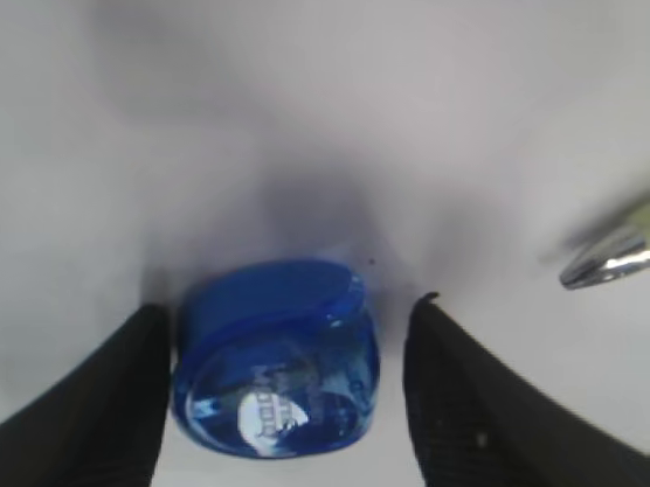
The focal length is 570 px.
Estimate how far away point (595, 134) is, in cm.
10.8
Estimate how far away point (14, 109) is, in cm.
9.7
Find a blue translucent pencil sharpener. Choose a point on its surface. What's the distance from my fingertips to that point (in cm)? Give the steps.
Where the fingertips would meet: at (287, 346), depth ≈ 12.0 cm
Blue translucent pencil sharpener: at (277, 374), depth ≈ 10.0 cm
Ahead = object depth - fingertip depth = 10.0 - 12.0 = -2.0 cm
Right of the fingertips ≈ -0.2 cm
Down from the fingertips ≈ 0.0 cm
Straight-line distance = sqrt(ahead^2 + right^2 + down^2) = sqrt((-2.0)^2 + (-0.2)^2 + 0.0^2) = 2.0 cm
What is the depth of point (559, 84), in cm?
10.3
